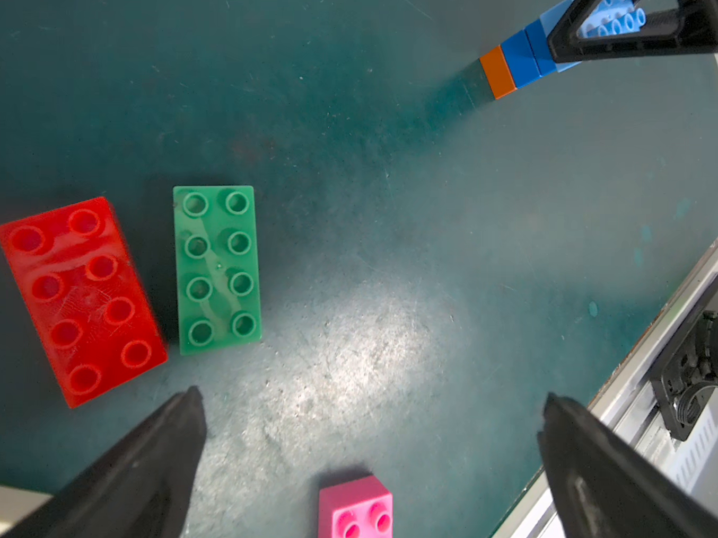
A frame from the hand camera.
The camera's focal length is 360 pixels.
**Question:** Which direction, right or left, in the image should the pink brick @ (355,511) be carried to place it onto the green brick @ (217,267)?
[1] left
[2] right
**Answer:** [1]

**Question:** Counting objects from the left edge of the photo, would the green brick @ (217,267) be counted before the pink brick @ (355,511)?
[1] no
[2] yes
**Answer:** [2]

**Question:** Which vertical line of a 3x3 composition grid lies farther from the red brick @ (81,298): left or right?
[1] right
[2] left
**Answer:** [1]

